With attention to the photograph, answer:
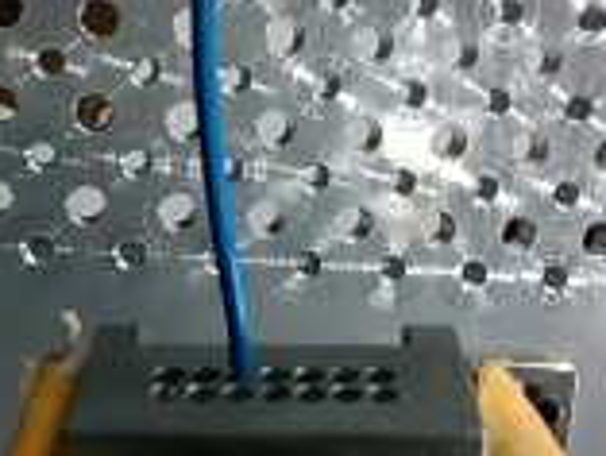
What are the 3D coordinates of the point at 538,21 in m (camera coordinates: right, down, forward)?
(0.053, -0.046, 0.265)

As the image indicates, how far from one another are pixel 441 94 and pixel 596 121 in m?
0.04

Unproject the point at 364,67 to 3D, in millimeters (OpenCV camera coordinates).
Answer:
(14, -35, 258)

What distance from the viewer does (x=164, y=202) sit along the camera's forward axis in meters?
0.26

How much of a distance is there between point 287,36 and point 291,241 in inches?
1.79

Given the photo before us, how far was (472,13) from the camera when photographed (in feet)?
0.86

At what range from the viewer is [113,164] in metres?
0.25

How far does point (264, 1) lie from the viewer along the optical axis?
0.25 meters

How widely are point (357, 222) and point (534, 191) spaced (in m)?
0.04

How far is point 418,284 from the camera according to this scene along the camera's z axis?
10.63 inches

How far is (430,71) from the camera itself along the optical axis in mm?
261

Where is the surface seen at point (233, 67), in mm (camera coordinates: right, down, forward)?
(-15, -35, 253)

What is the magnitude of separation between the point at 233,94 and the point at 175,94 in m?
0.01

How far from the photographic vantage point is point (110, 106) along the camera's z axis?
0.25 m

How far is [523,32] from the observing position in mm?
265

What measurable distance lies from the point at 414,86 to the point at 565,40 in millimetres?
37

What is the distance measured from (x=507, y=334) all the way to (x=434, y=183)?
0.04m

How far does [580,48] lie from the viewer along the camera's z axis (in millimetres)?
268
